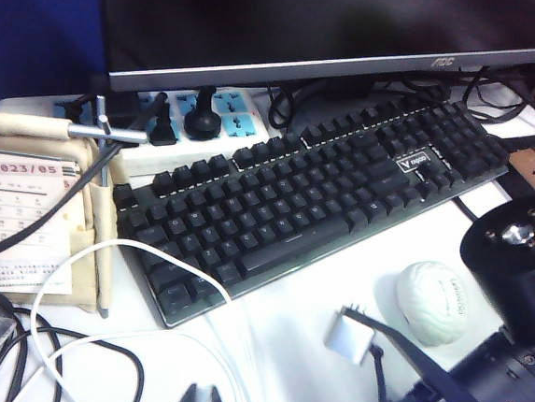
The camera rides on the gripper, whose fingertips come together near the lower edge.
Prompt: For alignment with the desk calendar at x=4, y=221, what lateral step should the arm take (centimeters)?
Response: left: 15.9 cm

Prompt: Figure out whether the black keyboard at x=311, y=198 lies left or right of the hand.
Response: right

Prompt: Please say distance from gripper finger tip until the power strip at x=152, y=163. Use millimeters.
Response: 351 mm

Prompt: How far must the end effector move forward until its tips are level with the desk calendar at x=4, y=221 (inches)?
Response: 7.6 in

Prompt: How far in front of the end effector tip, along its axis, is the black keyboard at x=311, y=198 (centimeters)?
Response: 30.5 cm

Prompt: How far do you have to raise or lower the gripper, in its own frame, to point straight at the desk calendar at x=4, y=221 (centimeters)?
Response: down: 6.3 cm

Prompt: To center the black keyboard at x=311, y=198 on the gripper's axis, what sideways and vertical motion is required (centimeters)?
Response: right: 7.1 cm, down: 10.0 cm

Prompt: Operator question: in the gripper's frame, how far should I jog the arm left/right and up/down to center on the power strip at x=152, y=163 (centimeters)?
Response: left: 8.5 cm, down: 7.4 cm

